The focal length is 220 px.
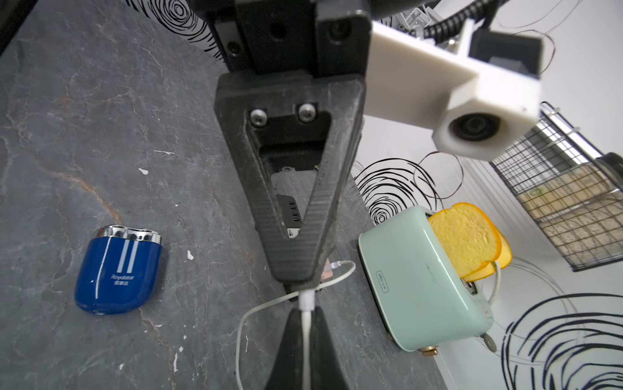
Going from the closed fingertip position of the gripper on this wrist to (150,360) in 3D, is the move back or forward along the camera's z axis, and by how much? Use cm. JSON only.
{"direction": "forward", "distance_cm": 9.8}

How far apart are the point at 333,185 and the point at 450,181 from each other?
59.6cm

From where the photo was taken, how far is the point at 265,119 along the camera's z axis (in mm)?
93

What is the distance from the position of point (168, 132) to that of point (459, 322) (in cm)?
53.1

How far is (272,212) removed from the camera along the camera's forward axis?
0.086 metres

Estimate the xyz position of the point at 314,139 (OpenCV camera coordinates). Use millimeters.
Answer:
(4, -24, 102)

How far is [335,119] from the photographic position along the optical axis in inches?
3.45

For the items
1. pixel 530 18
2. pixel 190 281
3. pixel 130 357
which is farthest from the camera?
pixel 530 18

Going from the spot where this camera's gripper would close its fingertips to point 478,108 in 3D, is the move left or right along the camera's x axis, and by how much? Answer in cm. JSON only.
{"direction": "right", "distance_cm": 7.2}

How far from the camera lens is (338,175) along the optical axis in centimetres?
8.5

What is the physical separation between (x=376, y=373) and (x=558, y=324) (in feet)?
1.174

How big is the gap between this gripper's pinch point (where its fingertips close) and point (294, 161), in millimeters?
71

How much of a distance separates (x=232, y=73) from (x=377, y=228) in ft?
1.442

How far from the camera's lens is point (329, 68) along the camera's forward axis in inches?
3.45

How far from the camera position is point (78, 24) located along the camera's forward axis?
1.060 feet

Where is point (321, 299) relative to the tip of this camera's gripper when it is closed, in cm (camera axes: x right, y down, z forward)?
(2.6, 11.2, 26.7)

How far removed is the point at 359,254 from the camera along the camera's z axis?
0.509m

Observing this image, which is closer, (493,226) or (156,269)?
(156,269)

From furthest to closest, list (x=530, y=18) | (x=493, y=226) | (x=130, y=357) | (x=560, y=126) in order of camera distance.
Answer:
(x=530, y=18), (x=560, y=126), (x=493, y=226), (x=130, y=357)

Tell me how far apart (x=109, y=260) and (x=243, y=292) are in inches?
5.71

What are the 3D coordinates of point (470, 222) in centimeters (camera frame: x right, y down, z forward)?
(27.9, 4.4, 36.7)

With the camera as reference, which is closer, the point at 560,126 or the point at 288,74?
the point at 288,74

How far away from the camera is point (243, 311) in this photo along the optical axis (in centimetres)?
26.8

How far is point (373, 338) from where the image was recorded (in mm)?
396

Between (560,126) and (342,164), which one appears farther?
(560,126)

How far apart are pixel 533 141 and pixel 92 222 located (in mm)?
713

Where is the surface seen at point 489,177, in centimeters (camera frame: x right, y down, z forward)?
(42.6, -3.6, 50.2)
